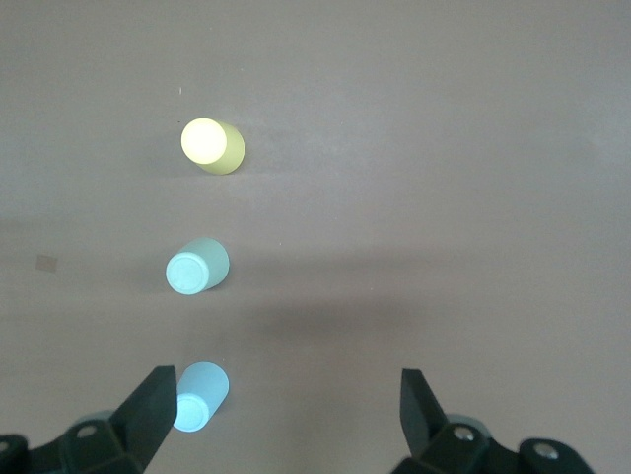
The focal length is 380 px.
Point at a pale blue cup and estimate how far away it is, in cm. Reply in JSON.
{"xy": [200, 266], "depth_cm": 48.8}
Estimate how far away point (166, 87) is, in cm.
54.1
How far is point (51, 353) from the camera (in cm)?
58.4
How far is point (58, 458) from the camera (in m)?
0.10
